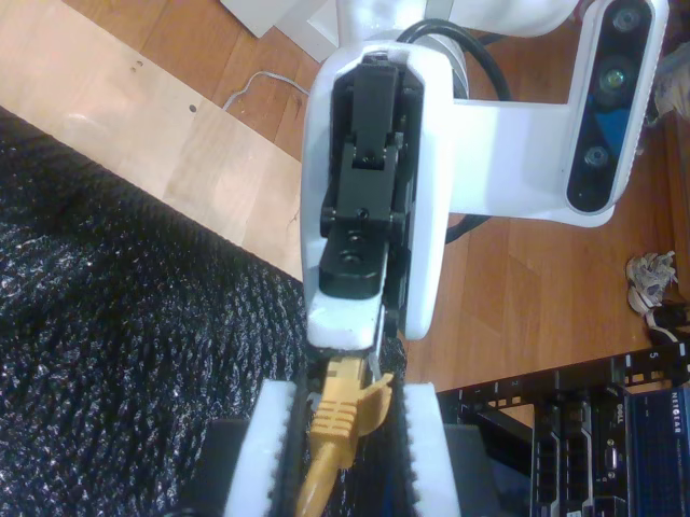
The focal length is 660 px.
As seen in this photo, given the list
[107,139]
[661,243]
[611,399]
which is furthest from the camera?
[661,243]

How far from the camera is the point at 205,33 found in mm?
1884

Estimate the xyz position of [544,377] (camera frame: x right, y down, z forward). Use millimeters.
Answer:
(168, 107, 577)

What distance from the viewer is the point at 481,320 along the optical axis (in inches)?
85.92

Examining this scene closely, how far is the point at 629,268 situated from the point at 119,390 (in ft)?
9.44

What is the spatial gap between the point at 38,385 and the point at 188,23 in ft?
5.39

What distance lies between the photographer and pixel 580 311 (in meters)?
2.62

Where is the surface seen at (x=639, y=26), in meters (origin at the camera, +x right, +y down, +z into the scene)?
(0.101, -0.081, 0.233)

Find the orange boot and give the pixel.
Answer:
(343,414)

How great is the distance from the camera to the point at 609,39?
0.24m

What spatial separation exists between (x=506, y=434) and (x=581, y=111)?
0.51m

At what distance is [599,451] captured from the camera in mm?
518

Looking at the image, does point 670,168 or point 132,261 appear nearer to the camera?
point 132,261

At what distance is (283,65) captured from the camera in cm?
205.8

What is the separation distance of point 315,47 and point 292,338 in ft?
5.72

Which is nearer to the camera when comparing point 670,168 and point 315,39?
point 315,39

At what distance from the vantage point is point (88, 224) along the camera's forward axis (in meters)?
0.45

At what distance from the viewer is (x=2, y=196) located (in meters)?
0.42
